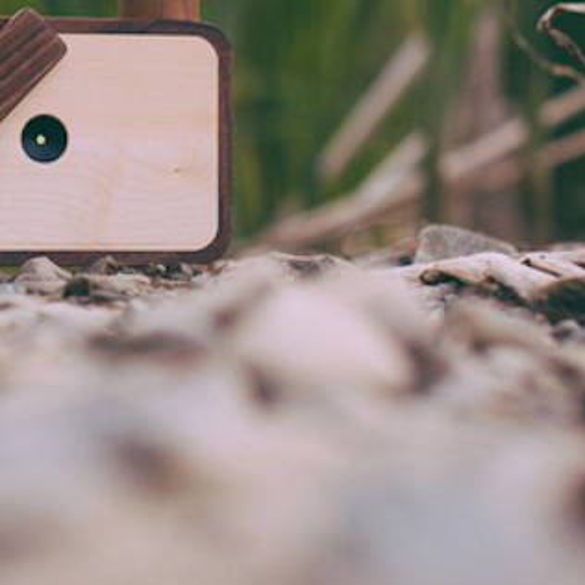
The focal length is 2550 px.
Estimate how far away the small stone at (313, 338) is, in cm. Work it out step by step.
Opposite edges: (234, 339), (404, 349)
Actual size ≈ 3.8 cm
Size in the image = √((404 - 234)² + (349 - 339)²) = 170 px
Distance = focal length × actual size / size in the image = 2550 × 3.8 / 170 = 57.0 cm
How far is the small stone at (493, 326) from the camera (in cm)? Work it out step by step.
Opposite edges: (442, 329), (554, 341)
Actual size ≈ 2.7 cm
Size in the image = √((554 - 442)² + (341 - 329)²) = 113 px
Distance = focal length × actual size / size in the image = 2550 × 2.7 / 113 = 60.9 cm
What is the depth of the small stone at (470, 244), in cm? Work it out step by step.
Opposite edges: (412, 259), (516, 248)
Actual size ≈ 3.1 cm
Size in the image = √((516 - 412)² + (259 - 248)²) = 105 px
Distance = focal length × actual size / size in the image = 2550 × 3.1 / 105 = 75.3 cm
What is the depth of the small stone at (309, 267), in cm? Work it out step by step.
Opposite edges: (277, 260), (349, 262)
Actual size ≈ 2.0 cm
Size in the image = √((349 - 277)² + (262 - 260)²) = 72 px
Distance = focal length × actual size / size in the image = 2550 × 2.0 / 72 = 70.8 cm
